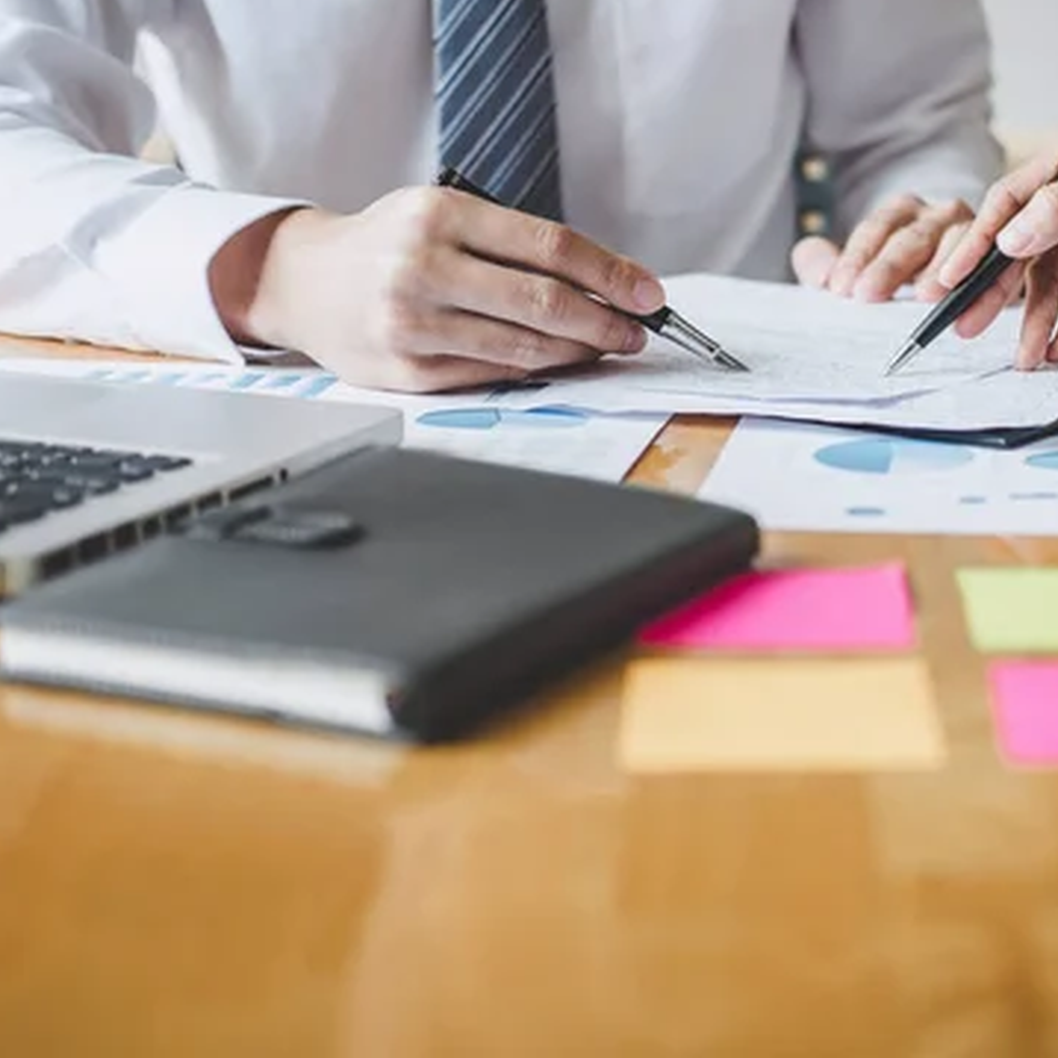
From where the picture was taken, the notebook cover at (x=417, y=582) is about 71.0 cm away.
The camera sees the yellow sticky note at (x=779, y=717) at a depth of 69.5 cm.
The spot at (x=484, y=19) appears at a camera distance of 126.2 cm.
